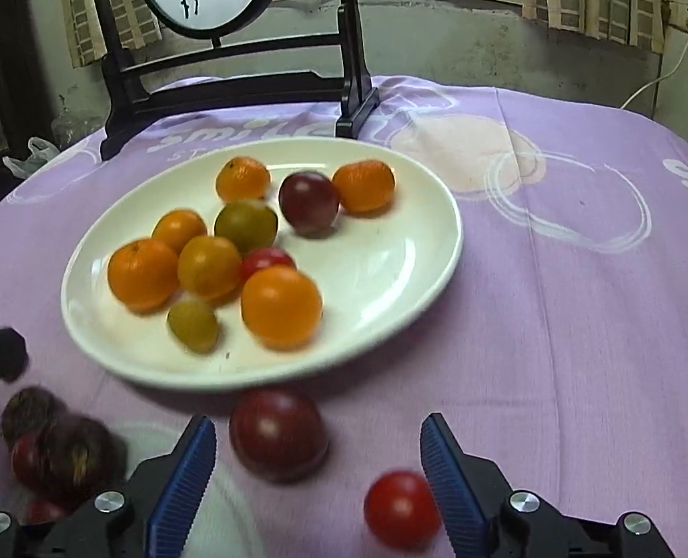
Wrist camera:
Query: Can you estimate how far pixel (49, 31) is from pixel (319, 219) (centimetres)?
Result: 161.6 centimetres
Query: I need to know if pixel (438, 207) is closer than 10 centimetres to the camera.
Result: No
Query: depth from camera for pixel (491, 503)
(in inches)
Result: 2.9 inches
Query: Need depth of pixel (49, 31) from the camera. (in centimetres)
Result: 103.7 centimetres
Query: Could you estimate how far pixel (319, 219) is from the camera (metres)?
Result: 0.258 metres
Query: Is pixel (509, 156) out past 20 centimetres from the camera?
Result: Yes
